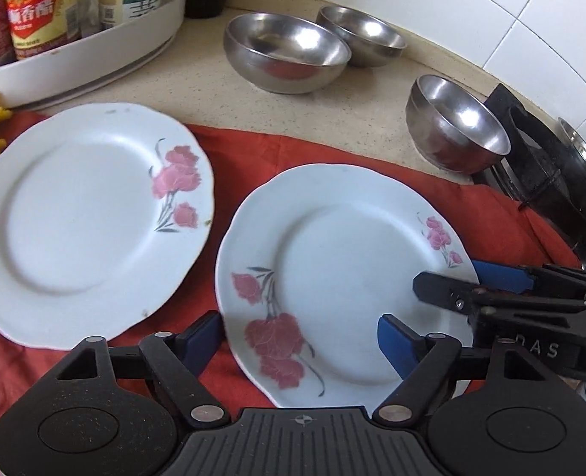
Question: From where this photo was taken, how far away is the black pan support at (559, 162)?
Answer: Maybe 35.6 centimeters.

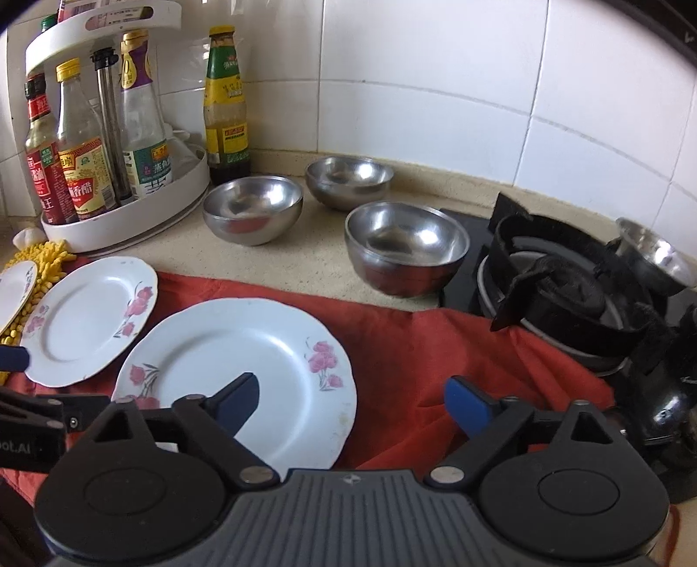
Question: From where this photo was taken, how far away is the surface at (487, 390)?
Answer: Maybe 20.6 centimeters.

